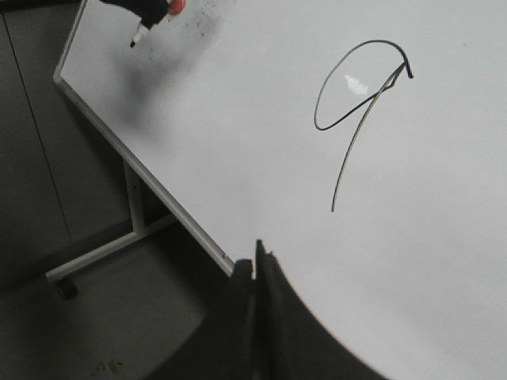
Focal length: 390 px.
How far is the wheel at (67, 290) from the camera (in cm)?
122.6
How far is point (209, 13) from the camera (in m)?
0.546
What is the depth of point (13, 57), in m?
0.782
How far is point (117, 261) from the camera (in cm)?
131.5
